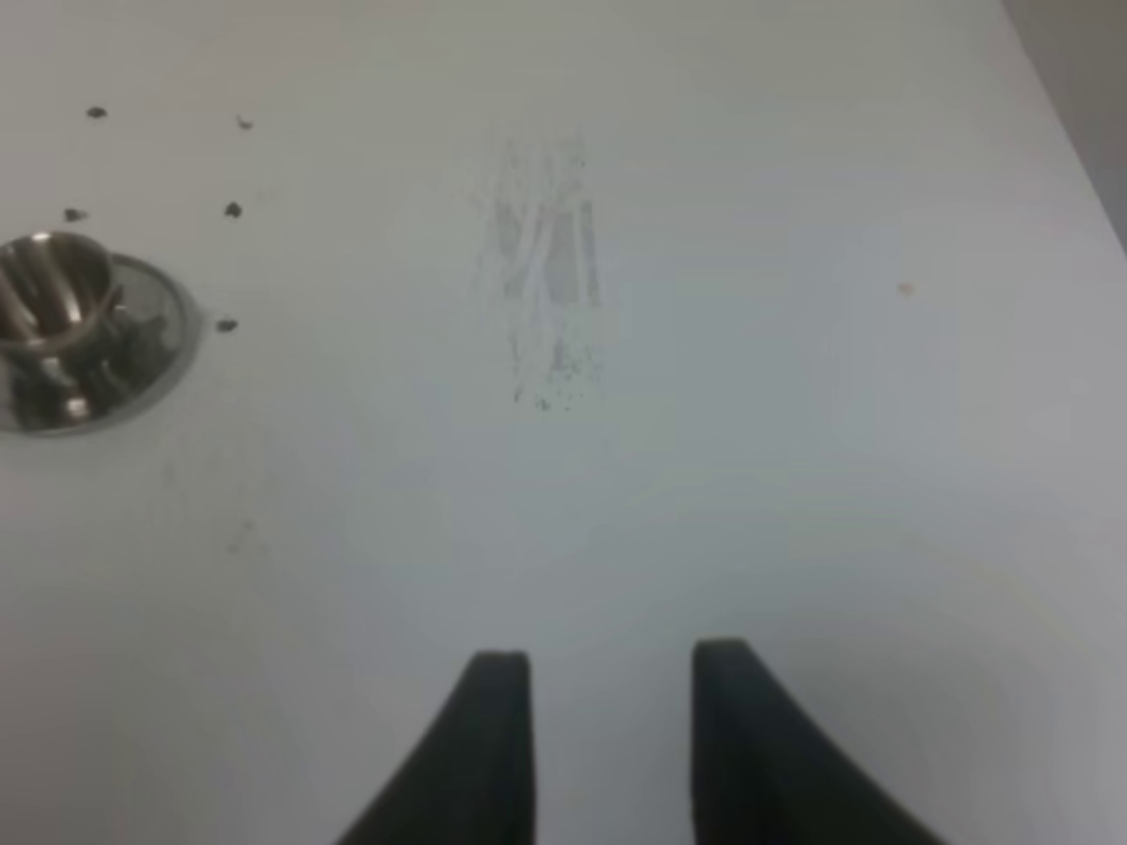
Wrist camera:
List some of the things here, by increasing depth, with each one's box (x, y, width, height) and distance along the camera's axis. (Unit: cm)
shiny metal cup: [0, 232, 176, 199], 41.5 cm
metal saucer: [0, 254, 201, 181], 43.8 cm

